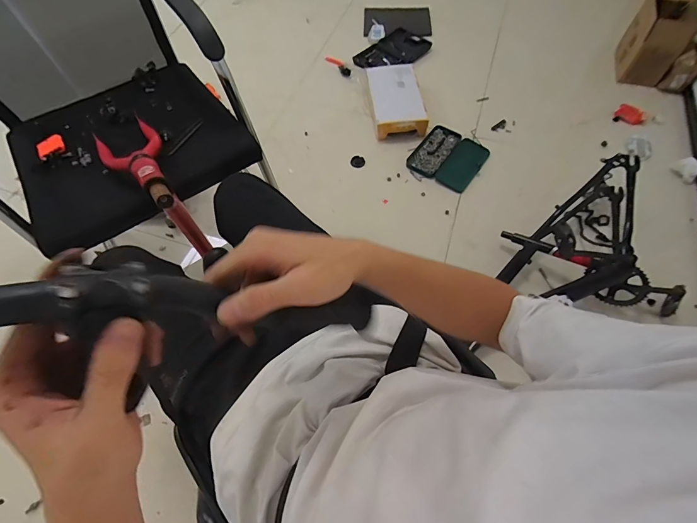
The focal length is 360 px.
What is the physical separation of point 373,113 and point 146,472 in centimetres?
137.3

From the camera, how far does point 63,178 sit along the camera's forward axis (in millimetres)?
751

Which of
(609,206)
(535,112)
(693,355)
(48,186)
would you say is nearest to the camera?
(693,355)

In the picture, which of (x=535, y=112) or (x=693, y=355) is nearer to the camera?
(x=693, y=355)

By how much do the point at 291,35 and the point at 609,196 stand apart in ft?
4.96

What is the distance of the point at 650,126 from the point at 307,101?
141.3 cm

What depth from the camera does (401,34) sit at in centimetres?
164.6

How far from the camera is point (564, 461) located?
0.688 feet

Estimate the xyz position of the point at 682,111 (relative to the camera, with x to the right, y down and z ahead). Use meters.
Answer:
(1.282, -0.575, 1.365)

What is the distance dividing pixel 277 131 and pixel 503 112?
35.17 inches

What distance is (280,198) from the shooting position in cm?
67.3

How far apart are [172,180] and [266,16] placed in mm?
1510

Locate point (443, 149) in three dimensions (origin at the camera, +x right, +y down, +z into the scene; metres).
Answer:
(0.361, -0.428, 1.352)

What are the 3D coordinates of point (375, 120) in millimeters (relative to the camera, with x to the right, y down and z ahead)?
(107, -551, 1390)

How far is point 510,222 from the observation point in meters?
1.25

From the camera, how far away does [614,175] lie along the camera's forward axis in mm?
1194

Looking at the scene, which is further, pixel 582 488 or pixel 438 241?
pixel 438 241

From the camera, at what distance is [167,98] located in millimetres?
869

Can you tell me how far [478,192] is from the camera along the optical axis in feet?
4.27

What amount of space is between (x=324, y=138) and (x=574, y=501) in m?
1.39

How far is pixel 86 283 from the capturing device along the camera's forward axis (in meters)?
0.19

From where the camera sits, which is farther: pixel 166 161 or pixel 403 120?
pixel 403 120

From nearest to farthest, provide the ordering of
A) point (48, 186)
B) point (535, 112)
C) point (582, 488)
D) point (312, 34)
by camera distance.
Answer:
point (582, 488) → point (48, 186) → point (535, 112) → point (312, 34)
